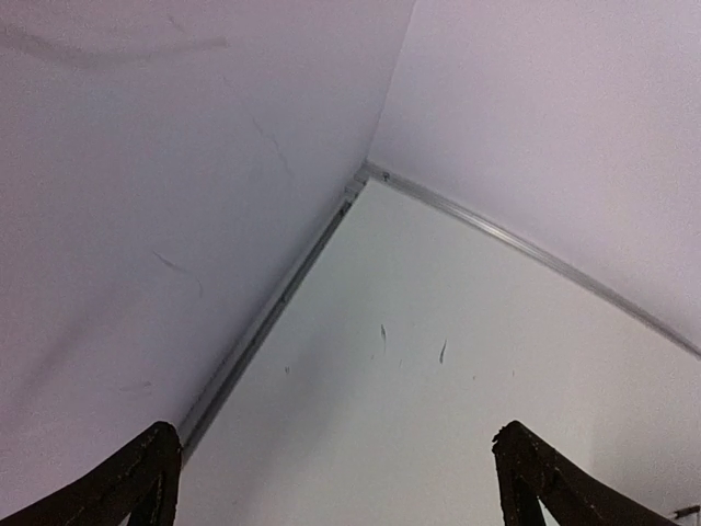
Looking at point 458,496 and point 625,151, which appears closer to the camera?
point 458,496

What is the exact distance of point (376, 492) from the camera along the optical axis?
0.261 m

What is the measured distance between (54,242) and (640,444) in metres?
0.556

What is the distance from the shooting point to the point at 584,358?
37.6cm

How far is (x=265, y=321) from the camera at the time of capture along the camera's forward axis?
34.3cm

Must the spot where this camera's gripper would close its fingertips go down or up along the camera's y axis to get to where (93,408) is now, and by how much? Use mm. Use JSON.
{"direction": "down", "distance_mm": 24}

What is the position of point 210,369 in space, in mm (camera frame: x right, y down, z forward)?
(-109, 95, 291)

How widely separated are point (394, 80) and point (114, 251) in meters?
0.396

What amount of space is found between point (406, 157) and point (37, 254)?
46.2 cm

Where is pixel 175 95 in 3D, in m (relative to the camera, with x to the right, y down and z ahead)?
(-0.062, -0.060, 0.122)

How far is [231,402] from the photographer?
0.945ft

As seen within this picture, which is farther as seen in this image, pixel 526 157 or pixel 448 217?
pixel 448 217

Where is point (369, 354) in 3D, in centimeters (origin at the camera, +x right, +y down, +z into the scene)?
(2.7, 9.2, 34.0)

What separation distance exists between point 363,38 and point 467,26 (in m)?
0.160

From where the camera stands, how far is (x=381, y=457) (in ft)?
0.920

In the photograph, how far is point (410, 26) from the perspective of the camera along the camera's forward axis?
1.206 ft

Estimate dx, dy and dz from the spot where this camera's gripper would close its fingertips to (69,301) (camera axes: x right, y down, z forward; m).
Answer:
(-0.101, -0.035, 0.019)

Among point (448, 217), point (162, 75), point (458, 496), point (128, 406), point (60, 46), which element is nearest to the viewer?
point (60, 46)

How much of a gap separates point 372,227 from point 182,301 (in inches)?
11.07

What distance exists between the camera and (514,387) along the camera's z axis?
341mm

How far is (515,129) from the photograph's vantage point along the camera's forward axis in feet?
1.310

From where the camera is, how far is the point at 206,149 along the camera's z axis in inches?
6.22

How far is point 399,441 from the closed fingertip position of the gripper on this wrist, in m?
0.230

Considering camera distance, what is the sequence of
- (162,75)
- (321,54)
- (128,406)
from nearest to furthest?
(162,75) < (128,406) < (321,54)

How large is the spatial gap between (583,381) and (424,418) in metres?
0.214

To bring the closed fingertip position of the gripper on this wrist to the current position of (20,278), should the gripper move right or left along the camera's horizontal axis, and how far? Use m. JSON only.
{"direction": "left", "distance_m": 0.100}

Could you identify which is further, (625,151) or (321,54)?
(625,151)
